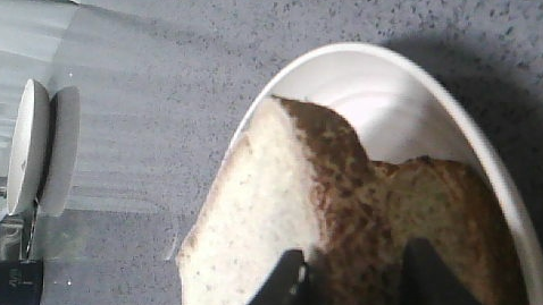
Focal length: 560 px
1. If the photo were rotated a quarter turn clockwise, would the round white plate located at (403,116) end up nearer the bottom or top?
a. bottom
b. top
a. bottom
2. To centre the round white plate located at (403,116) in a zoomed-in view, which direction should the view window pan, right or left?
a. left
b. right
b. right
